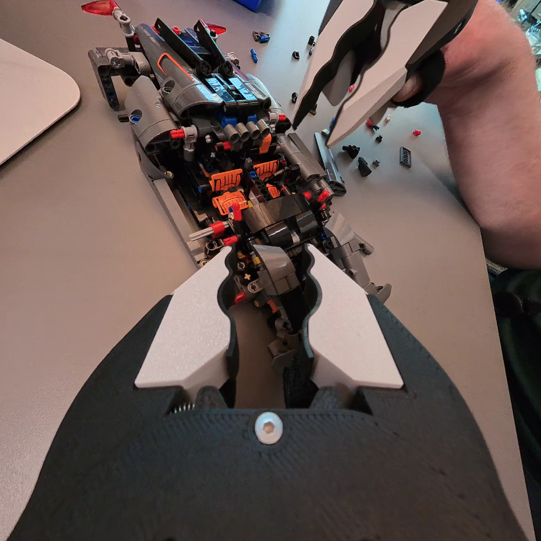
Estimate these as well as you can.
the grey tabletop at column 73, row 263 camera depth: 13.8 cm
pixel column 518, row 511 vs pixel column 246, row 90 nearer: pixel column 246, row 90
depth order pixel column 437, row 170 vs pixel column 318, row 159 - farther: pixel column 437, row 170
